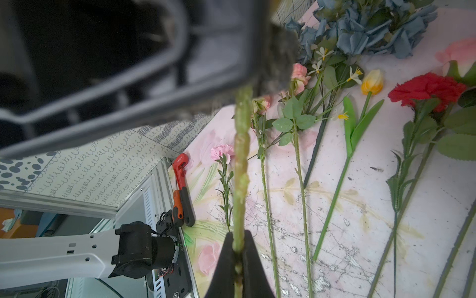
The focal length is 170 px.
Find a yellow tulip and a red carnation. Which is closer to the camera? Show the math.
Yellow tulip: pixel (372, 82), depth ≈ 29.2 cm
Red carnation: pixel (424, 90), depth ≈ 23.1 cm
Comparison: 23.1 < 29.2
Closer to the camera: red carnation
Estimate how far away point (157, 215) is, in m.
0.517
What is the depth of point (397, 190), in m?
0.234
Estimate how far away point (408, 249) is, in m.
0.218
